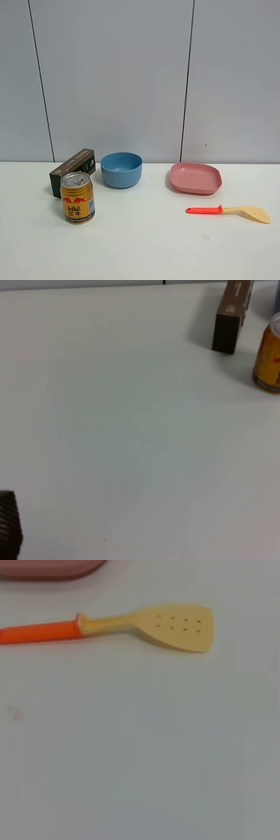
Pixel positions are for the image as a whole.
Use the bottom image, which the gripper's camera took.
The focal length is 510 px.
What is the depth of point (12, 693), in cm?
48.0
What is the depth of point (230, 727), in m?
0.440
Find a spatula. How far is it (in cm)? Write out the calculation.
Pixel: (106, 628)
Edge pixels: (4, 628), (214, 628)
Apparent span = 214 − 4 = 210 px
Actual span ≈ 21.8 cm
Distance from the camera = focal length × actual span ÷ apparent span = 510 × 21.8 ÷ 210 = 52.9 cm
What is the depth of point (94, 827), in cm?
38.6
